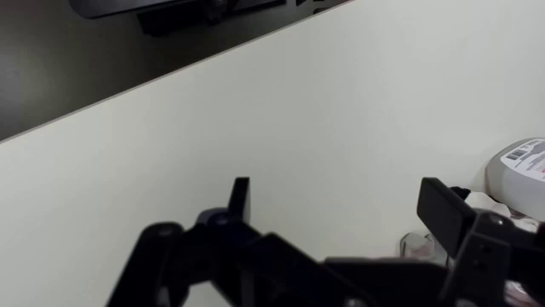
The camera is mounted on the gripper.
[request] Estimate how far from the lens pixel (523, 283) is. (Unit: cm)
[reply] 11.6 centimeters
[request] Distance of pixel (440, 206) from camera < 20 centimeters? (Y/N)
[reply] Y
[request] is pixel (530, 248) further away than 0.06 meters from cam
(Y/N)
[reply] Y
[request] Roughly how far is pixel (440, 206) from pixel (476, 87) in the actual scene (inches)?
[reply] 18.7 inches
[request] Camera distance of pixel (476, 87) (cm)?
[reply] 51.4 centimeters
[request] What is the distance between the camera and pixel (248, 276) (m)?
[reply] 0.096 meters
